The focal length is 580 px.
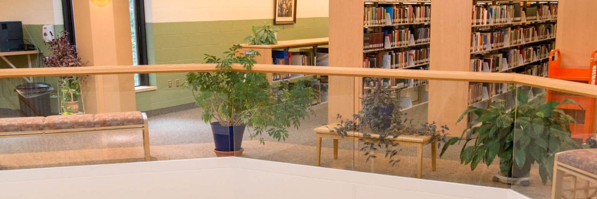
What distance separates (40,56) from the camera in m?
7.54

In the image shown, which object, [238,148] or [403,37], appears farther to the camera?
[403,37]

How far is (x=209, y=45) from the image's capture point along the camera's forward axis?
8751 millimetres

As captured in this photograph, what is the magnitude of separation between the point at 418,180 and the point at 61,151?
290 centimetres

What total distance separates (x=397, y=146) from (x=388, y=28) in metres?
4.03

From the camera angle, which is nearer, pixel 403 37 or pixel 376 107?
pixel 376 107

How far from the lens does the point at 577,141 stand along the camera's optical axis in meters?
3.51

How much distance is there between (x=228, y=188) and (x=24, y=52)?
3817 millimetres

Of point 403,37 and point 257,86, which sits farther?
point 403,37

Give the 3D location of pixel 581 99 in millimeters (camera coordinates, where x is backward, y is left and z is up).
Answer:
(-3506, -1713, 3)

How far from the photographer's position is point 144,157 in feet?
16.4

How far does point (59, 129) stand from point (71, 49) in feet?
8.14

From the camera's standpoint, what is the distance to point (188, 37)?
27.6ft

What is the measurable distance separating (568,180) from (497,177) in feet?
2.10

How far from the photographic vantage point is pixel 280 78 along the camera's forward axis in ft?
16.1

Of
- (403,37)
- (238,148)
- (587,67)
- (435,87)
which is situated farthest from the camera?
(403,37)

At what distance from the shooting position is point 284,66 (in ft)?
15.8

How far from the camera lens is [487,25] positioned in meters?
7.54

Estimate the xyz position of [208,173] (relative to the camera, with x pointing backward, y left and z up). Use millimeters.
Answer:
(-5056, 776, -638)

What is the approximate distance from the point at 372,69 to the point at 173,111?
1.69m

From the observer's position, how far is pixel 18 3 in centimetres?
747

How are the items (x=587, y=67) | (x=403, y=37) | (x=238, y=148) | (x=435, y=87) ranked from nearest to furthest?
(x=435, y=87) → (x=238, y=148) → (x=587, y=67) → (x=403, y=37)

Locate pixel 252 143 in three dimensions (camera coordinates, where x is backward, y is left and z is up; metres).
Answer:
(-5.03, 0.39, -0.37)
